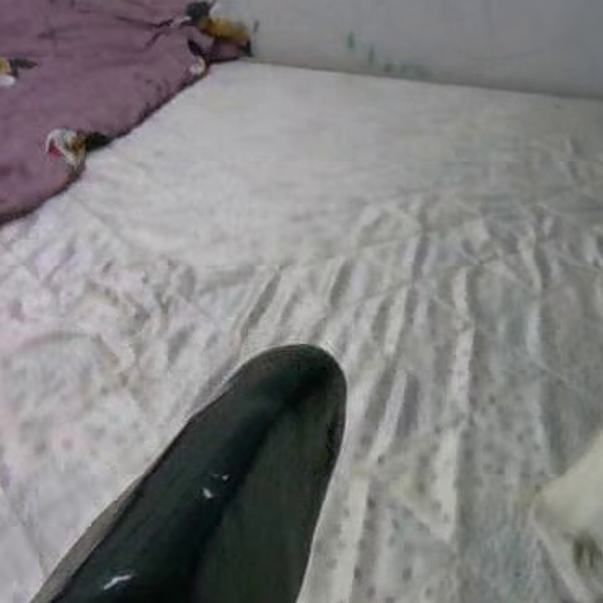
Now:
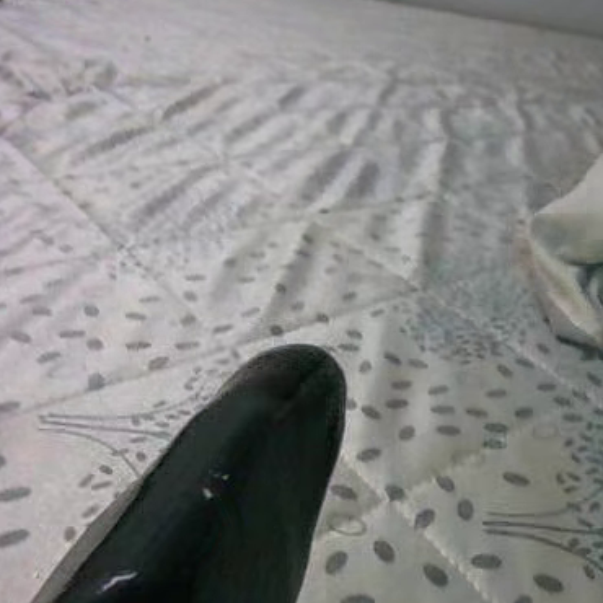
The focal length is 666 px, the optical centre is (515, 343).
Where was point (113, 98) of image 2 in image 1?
[198, 315]
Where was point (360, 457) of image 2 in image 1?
out of view
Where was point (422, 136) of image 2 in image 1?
[453, 322]
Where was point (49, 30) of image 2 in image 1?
[132, 214]
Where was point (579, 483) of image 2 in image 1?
out of view
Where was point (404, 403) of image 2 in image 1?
out of view
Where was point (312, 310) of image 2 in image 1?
[381, 596]
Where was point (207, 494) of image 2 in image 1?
on the gripper
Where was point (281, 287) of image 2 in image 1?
[357, 571]
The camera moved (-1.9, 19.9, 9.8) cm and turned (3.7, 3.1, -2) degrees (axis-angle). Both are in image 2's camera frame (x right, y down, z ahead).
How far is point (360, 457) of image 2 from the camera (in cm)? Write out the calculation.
In image 1: out of view, so can't triangulate
Depth: about 23.2 cm
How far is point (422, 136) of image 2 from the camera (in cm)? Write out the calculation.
In image 1: (453, 322)
Lens distortion: small
Corrected for the turn = (453, 322) rotated by (-3.7, -3.1, 2) degrees = (416, 362)
Disparity in y = 362 - 136 = 226 px
Pixels from centre = 362 - 343 = 19 px
Depth = (focal length * move down - pixels from centre * move ahead) / disparity = (666 * 19.9 - 19 * 9.8) / 226 = (13253.4 - 186.2) / 226 = 13067.2 / 226 = 57.8 cm
